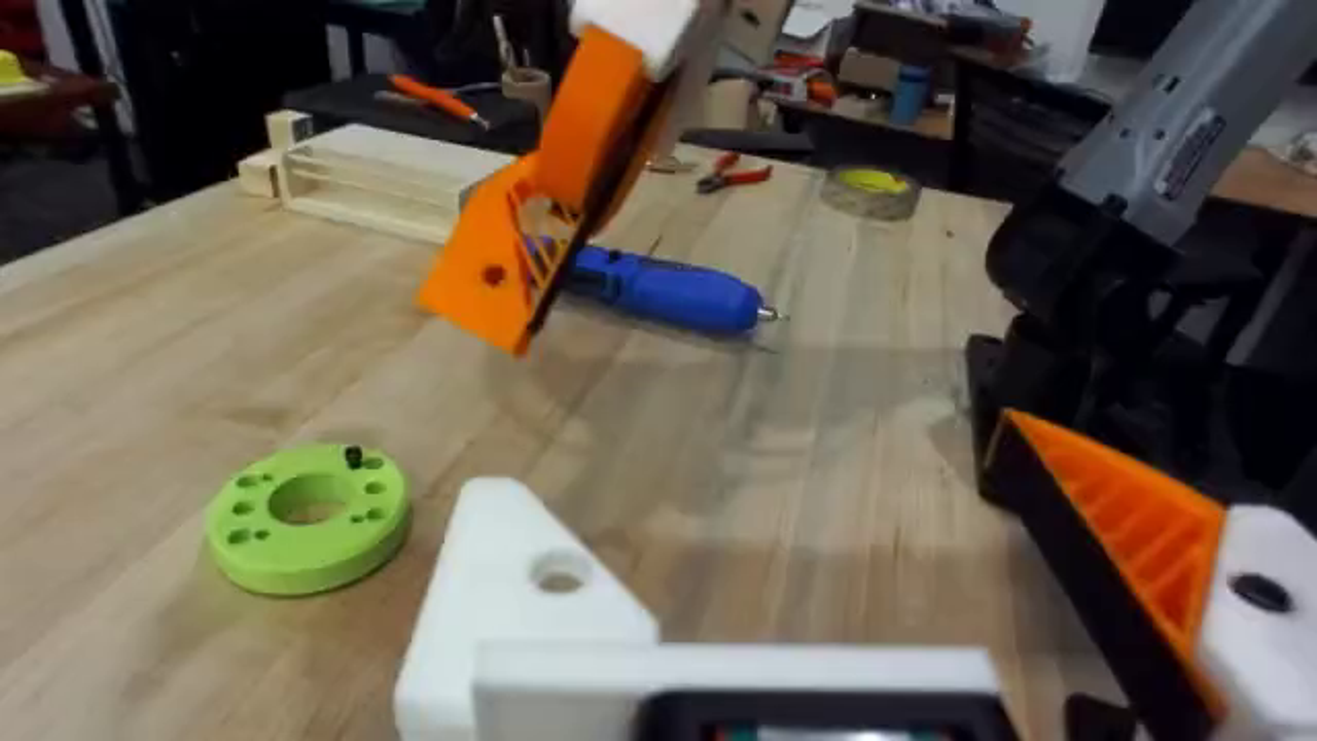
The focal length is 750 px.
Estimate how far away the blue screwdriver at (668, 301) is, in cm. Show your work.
Real size ≈ 4.6 cm
Edges: (663, 323), (678, 263)
Size in the image = sqrt((678 - 663)^2 + (323 - 263)^2) = 62 px
Distance from the camera = focal length * real size / size in the image = 750 * 4.6 / 62 = 55.6 cm
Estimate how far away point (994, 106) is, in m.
1.442
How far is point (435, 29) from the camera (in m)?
1.656
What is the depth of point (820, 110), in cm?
184.1
